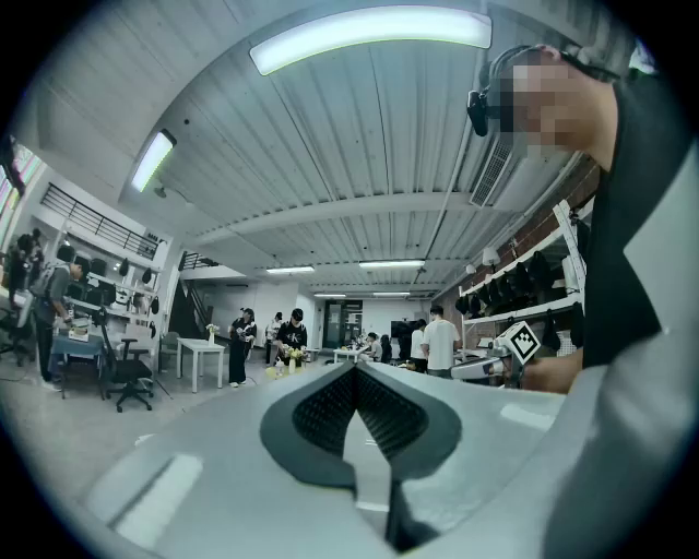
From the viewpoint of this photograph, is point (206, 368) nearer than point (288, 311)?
Yes

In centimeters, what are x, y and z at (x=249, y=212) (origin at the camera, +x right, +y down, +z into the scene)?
(-157.6, -107.1, 223.2)

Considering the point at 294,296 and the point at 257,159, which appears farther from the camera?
the point at 294,296

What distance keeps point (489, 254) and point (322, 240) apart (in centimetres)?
261.1

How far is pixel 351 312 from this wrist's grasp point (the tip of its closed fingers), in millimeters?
4828

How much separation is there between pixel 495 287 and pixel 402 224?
61.14 inches

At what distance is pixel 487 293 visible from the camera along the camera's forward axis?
1.541 metres

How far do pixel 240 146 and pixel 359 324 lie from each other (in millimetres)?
4614

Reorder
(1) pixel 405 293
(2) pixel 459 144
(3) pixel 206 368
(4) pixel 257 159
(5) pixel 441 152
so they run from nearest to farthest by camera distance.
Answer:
(2) pixel 459 144
(5) pixel 441 152
(4) pixel 257 159
(3) pixel 206 368
(1) pixel 405 293

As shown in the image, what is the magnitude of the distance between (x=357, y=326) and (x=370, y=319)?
1.456 ft

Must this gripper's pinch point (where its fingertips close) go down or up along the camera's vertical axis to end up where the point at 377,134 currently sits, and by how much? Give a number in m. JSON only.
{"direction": "up", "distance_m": 1.341}

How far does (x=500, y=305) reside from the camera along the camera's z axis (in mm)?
1351

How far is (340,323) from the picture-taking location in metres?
4.813

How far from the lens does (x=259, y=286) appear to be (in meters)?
5.056

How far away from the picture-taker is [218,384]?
2115mm

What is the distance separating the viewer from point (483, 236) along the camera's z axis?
2.445 m

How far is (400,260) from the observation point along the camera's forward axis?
2805 mm

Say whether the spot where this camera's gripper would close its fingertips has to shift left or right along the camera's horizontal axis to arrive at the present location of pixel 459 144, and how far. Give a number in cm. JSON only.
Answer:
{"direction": "right", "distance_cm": 99.1}

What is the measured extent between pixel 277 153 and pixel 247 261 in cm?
357.9

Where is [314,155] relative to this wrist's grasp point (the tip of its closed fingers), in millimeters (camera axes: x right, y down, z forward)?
(-373, -1295, 1274)

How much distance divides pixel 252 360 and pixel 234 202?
4395 millimetres

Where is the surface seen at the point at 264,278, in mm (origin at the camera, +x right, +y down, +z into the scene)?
(-2694, -66, 4838)

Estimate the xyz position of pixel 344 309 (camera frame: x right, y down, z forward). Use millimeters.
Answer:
(-192, 856, 4902)

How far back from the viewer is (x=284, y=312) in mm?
4773

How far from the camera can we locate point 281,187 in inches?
70.62

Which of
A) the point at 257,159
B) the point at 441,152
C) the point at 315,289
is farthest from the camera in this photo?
the point at 315,289

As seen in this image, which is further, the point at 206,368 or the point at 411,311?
the point at 411,311
